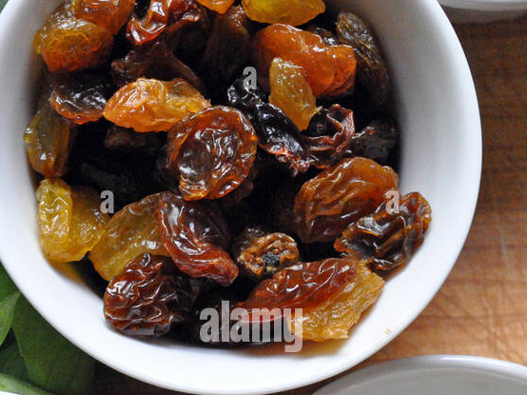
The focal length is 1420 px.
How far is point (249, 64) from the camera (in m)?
0.298
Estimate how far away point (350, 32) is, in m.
0.297
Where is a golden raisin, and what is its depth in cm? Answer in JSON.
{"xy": [153, 104], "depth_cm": 28.3}
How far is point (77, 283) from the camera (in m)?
0.299
